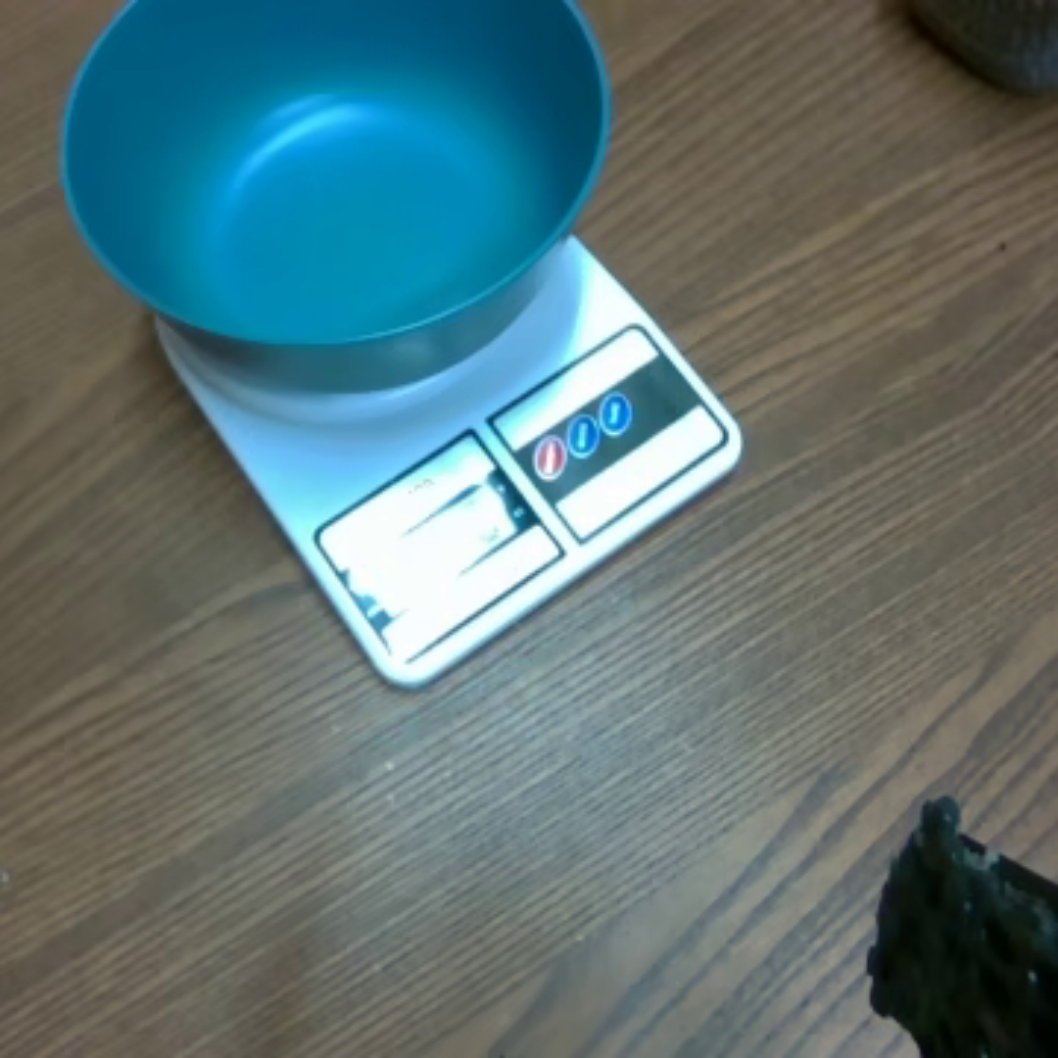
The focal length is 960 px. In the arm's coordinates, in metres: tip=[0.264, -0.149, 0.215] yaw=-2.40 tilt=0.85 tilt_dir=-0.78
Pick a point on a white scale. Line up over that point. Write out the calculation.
White scale: pixel (456, 486)
Going straight down, the gripper lands at: (480, 909)
Error right in the picture ≈ -0.007 m
Error up in the picture ≈ 0.136 m
Picture right, in the arm's axes = (cos(yaw), sin(yaw)) = (cos(-2.40), sin(-2.40)) = (-0.737, -0.675)
Picture up, in the arm's axes = (-sin(yaw), cos(yaw)) = (0.675, -0.737)
Move = error right · picture right + error up · picture up = -0.007 · (-0.737, -0.675) + 0.136 · (0.675, -0.737) = (0.097, -0.096) m
New position = tip + move = (0.264, -0.149) + (0.097, -0.096) = (0.361, -0.245) m
Length of the move = √(0.097² + (-0.096)²) = 0.136 m
Lined up already (within 0.02 m)? 0.136 ≥ 0.02, so no
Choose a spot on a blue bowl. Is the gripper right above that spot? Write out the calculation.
Blue bowl: pixel (333, 151)
Going straight down, the gripper lands at: (480, 909)
Error right in the picture ≈ -0.053 m
Error up in the picture ≈ 0.264 m
Picture right, in the arm's axes = (cos(yaw), sin(yaw)) = (cos(-2.40), sin(-2.40)) = (-0.737, -0.675)
Picture up, in the arm's axes = (-sin(yaw), cos(yaw)) = (0.675, -0.737)
Move = error right · picture right + error up · picture up = -0.053 · (-0.737, -0.675) + 0.264 · (0.675, -0.737) = (0.217, -0.159) m
New position = tip + move = (0.264, -0.149) + (0.217, -0.159) = (0.481, -0.308) m
Length of the move = √(0.217² + (-0.159)²) = 0.269 m
Lined up (within 0.02 m)? 0.269 ≥ 0.02, so no
